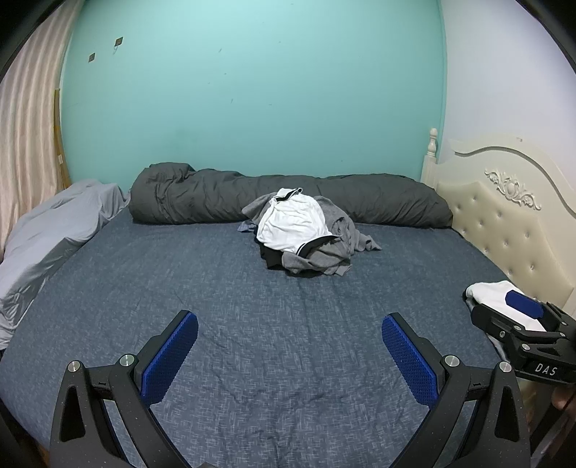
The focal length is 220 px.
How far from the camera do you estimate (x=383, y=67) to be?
0.921 meters

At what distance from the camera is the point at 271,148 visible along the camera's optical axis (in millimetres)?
1128

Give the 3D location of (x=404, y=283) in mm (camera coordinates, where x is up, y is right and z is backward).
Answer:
(-170, 413, -701)

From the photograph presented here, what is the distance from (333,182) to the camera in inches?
42.72

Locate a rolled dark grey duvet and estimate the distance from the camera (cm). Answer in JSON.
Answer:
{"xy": [270, 183], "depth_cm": 104.2}

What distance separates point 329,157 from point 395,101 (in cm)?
55.1

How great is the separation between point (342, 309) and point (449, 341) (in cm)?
34.6

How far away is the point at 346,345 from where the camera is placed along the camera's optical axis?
0.480 metres

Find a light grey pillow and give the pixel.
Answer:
(53, 238)

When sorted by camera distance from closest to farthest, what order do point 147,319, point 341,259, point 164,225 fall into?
point 147,319 < point 341,259 < point 164,225

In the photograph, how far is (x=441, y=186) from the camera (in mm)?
1050

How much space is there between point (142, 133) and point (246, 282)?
108.1cm

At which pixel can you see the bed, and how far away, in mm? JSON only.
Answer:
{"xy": [253, 289], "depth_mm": 635}

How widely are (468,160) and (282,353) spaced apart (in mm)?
1231

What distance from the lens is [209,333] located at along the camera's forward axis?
1.563 ft

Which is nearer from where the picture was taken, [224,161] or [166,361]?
[166,361]

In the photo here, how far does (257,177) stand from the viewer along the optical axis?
110.1 centimetres

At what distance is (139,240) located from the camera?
803 mm

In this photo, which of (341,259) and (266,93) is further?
(266,93)

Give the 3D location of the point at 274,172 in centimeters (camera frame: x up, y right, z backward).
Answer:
(33.7, -7.4, -119.2)
